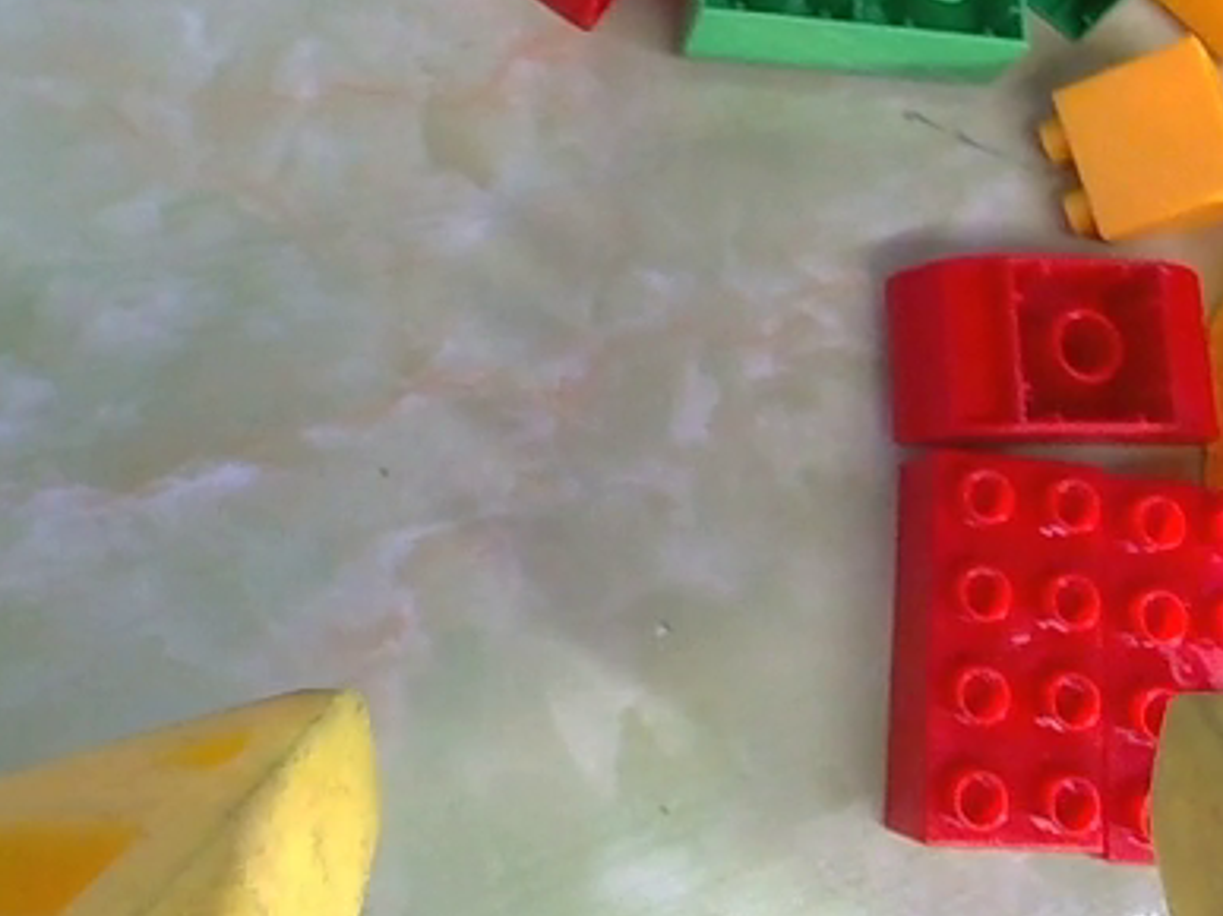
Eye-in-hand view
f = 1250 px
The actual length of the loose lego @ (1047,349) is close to 6 centimetres.
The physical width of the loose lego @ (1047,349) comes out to 3 centimetres.
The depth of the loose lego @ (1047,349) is 22 centimetres.
